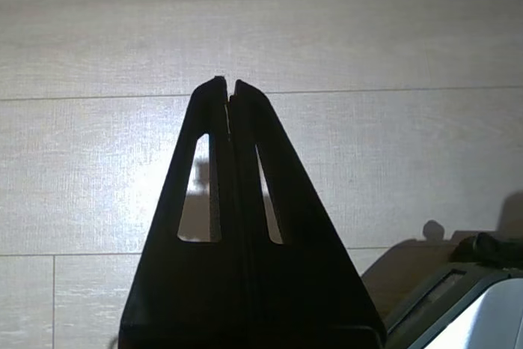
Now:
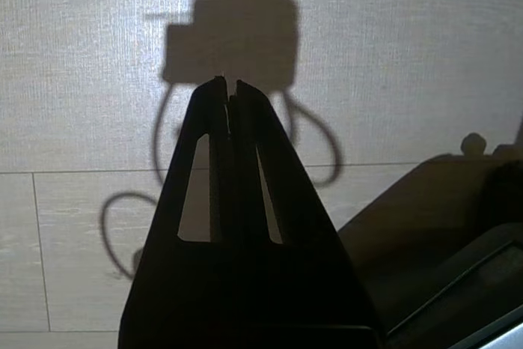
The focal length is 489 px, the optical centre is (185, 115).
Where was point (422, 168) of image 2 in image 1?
[392, 252]
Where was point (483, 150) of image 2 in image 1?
[443, 236]
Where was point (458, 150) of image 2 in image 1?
[421, 236]
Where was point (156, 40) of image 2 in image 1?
[164, 142]
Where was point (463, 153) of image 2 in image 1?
[425, 238]
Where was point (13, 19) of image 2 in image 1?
[52, 124]
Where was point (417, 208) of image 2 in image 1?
[394, 290]
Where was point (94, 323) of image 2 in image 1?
out of view
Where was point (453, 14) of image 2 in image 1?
[398, 122]
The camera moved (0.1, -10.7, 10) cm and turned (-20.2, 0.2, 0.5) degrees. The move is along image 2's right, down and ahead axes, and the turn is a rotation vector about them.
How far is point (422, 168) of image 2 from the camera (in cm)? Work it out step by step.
In image 1: (392, 252)
Lens distortion: small
Corrected for the turn = (392, 252) rotated by (20.2, -0.2, -0.5) degrees = (384, 74)
Disparity in y = 74 − 168 = -94 px
Pixels from centre = 74 − 115 = -41 px
Depth = (focal length × move down − pixels from centre × move ahead) ÷ disparity = (489 × (-10.7) − (-41) × 10) ÷ (-94) = (-5232.3 − (-410)) ÷ (-94) = -4822.3 ÷ (-94) = 51.3 cm
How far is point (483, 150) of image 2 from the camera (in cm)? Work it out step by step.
In image 1: (443, 236)
Lens distortion: small
Corrected for the turn = (443, 236) rotated by (20.2, -0.2, -0.5) degrees = (435, 59)
Disparity in y = 59 − 150 = -91 px
Pixels from centre = 59 − 115 = -56 px
Depth = (focal length × move down − pixels from centre × move ahead) ÷ disparity = (489 × (-10.7) − (-56) × 10) ÷ (-91) = (-5232.3 − (-560)) ÷ (-91) = -4672.3 ÷ (-91) = 51.3 cm
